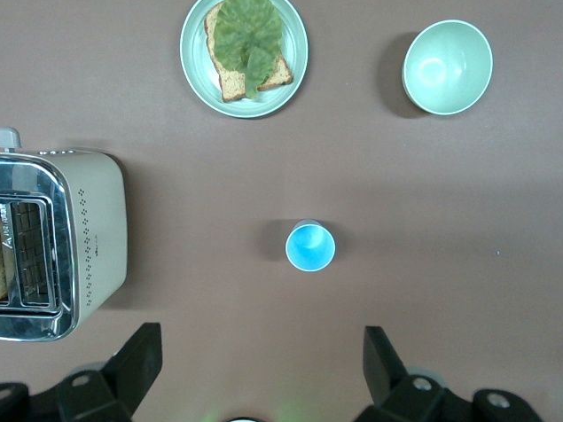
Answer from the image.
1. Please tell me the depth of the spot at <72, 380> as seen from the camera.
roughly 10.6 cm
2. How far do you reckon the spot at <212, 107> is from the spot at <321, 255>?
roughly 30.0 cm
3. How far away from the viewer does the spot at <232, 176> sit?
roughly 59.8 cm
